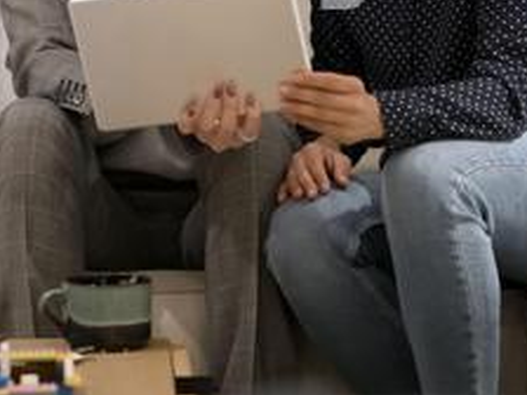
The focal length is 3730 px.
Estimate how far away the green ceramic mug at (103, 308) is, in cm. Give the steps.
Edge pixels: (39, 308), (151, 308)
True span ≈ 10.7 cm
Span in the image = 151 - 39 = 112 px
Depth = focal length · true span / span in the image = 3730 · 10.7 / 112 = 356.3 cm
